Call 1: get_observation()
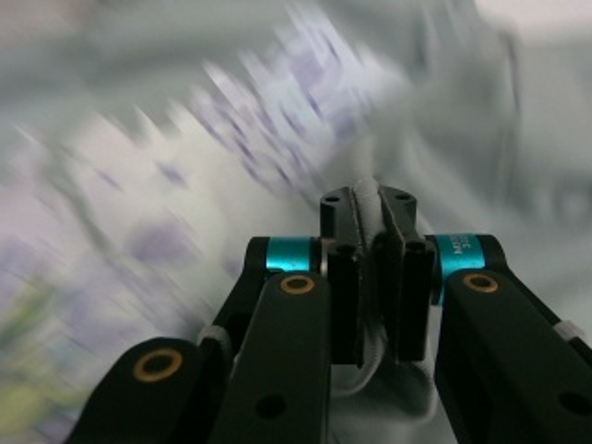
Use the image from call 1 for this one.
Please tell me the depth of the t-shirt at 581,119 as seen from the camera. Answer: 0.197 metres.
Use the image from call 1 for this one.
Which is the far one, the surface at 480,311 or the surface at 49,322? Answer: The surface at 49,322.
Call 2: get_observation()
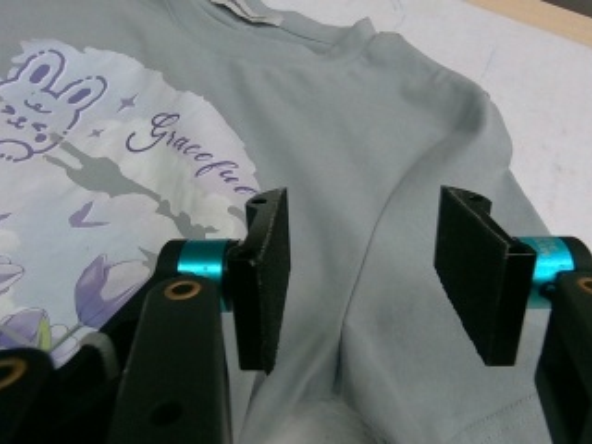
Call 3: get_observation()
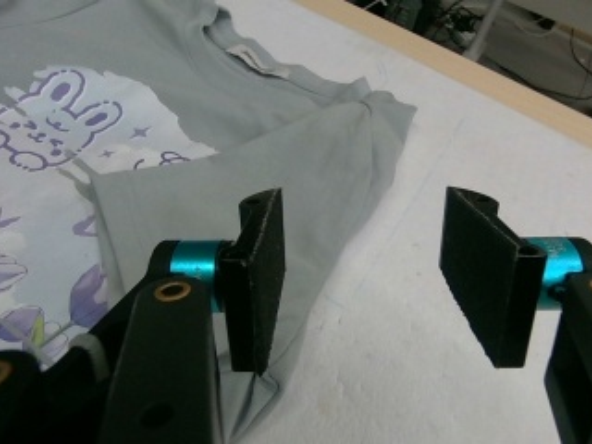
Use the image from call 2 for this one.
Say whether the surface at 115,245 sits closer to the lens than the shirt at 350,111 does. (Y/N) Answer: Y.
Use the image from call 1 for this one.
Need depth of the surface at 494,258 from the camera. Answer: 0.080 metres.
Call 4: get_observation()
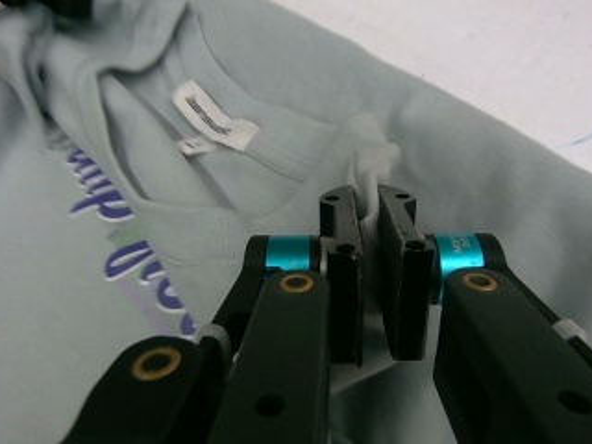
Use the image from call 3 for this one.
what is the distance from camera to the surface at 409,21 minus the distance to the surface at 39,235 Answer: 1.352 metres.
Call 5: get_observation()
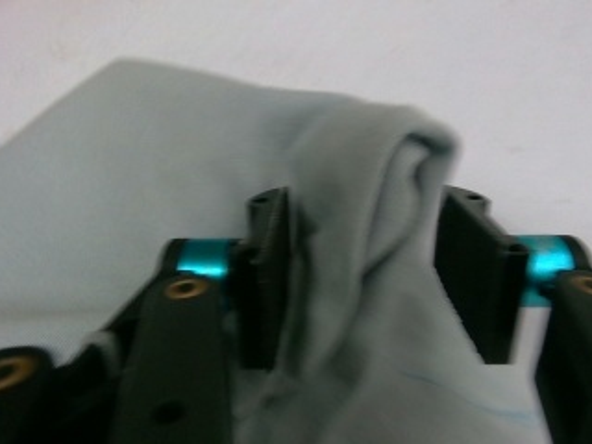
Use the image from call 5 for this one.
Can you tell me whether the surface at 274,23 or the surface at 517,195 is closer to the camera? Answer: The surface at 517,195.
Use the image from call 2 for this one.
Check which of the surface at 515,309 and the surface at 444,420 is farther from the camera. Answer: The surface at 444,420.
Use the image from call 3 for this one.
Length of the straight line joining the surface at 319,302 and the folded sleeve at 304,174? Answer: 0.090 metres.
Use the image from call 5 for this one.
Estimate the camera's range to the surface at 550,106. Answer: 0.136 metres.
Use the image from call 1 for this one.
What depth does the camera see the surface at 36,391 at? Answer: 0.137 metres.
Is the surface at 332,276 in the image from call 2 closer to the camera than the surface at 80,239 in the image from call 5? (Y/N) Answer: N.
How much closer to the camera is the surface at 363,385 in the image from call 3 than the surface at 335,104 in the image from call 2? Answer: 0.057 metres.
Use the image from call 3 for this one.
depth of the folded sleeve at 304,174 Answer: 0.265 metres.
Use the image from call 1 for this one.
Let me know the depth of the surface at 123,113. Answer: 0.192 metres.
